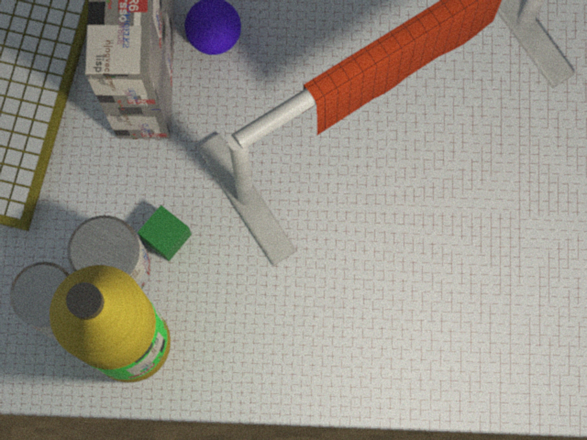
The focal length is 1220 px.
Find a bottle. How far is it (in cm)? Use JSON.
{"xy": [109, 324], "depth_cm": 106.3}
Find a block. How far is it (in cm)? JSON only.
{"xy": [164, 233], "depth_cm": 131.8}
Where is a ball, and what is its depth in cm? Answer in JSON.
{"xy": [213, 27], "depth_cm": 134.5}
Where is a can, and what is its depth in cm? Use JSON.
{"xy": [109, 247], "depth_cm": 124.2}
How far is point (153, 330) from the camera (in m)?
1.17
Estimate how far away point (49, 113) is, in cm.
136.9
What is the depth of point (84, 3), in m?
1.40
